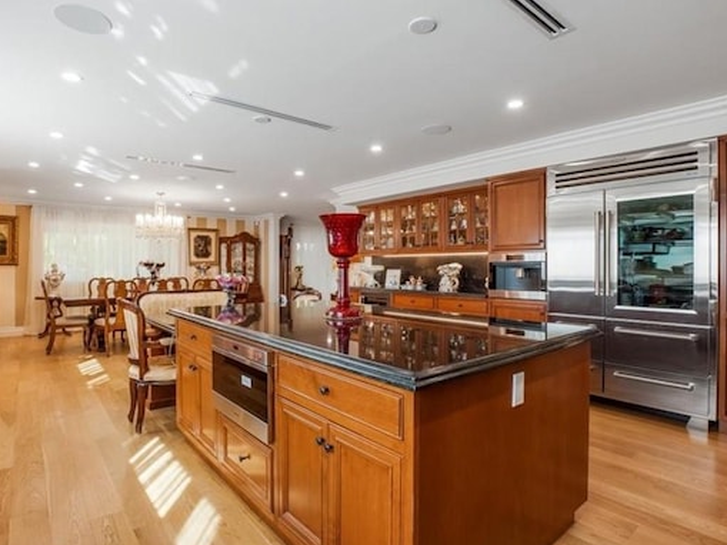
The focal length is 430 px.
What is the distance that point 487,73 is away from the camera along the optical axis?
2.75m

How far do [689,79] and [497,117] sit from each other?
1.21 m

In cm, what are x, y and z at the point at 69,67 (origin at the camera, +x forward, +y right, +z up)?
(253, -179, 125)

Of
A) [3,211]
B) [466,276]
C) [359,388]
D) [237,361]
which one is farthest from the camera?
[3,211]

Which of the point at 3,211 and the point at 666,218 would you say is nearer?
the point at 666,218

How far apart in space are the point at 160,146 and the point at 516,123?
3349 mm

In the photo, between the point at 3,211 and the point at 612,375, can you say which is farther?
the point at 3,211

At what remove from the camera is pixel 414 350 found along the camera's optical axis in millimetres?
1508

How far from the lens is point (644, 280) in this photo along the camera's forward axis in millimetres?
3655

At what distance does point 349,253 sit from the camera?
234cm

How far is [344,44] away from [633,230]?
2825mm

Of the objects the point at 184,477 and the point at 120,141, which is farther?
the point at 120,141

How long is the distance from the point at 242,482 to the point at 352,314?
976 millimetres

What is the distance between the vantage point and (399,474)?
1.25 metres

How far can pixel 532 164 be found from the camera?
4299 millimetres

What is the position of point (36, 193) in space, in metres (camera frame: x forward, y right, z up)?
(6.73, -5.31, 1.28)

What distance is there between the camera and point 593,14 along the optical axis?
2.15 m

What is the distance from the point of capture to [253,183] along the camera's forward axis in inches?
243

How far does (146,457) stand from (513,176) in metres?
4.01

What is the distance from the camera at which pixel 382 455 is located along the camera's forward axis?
1.30 m

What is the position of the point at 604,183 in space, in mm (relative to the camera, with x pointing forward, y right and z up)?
(3824, 2061, 766)

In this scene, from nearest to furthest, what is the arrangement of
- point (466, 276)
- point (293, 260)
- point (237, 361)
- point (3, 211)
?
point (237, 361)
point (466, 276)
point (3, 211)
point (293, 260)

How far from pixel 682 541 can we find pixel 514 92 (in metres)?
2.68
